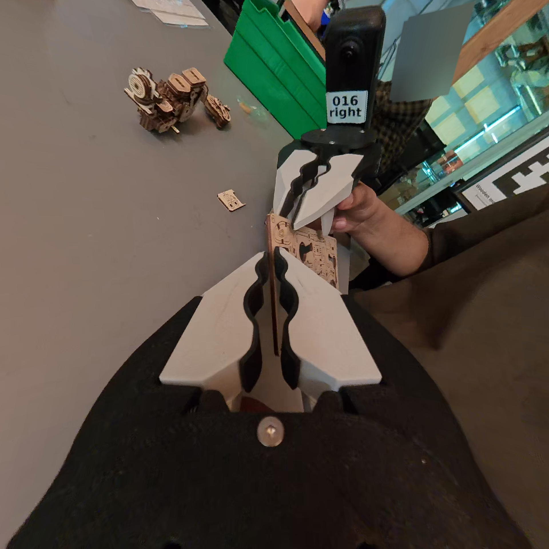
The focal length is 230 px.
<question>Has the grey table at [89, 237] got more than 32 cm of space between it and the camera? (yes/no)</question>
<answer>no</answer>
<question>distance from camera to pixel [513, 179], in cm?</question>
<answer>66.0</answer>
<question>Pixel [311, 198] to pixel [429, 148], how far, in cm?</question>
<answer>249.6</answer>
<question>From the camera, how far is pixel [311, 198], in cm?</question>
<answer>16.4</answer>
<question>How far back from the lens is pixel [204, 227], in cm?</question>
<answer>20.7</answer>
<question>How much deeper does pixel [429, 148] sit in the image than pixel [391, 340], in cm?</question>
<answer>192.9</answer>
